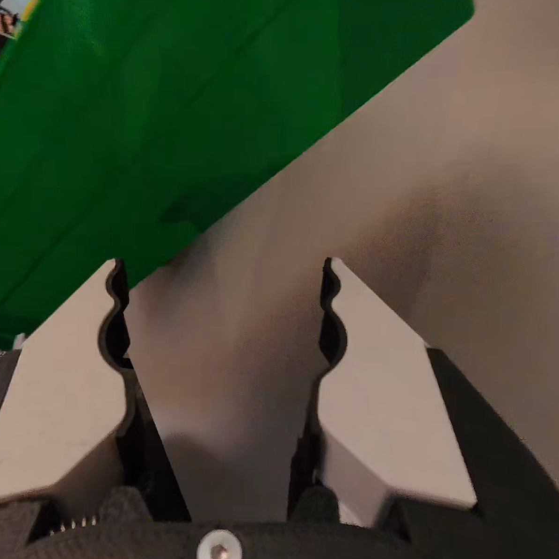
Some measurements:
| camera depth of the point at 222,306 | 36.3 centimeters. |
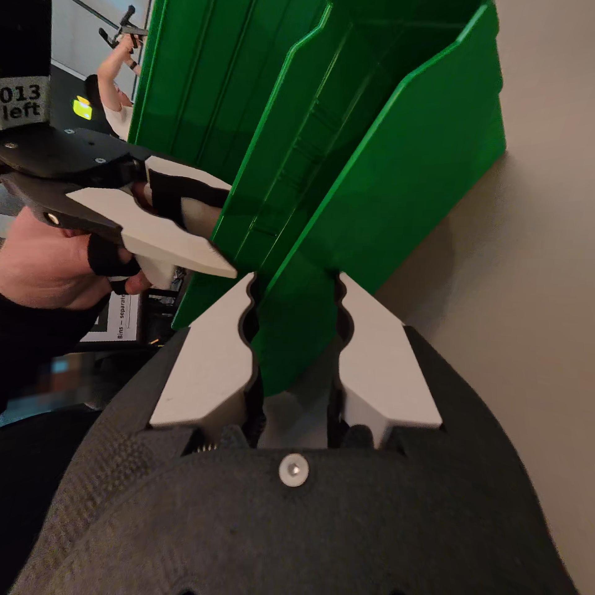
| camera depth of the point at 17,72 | 13.5 centimeters. |
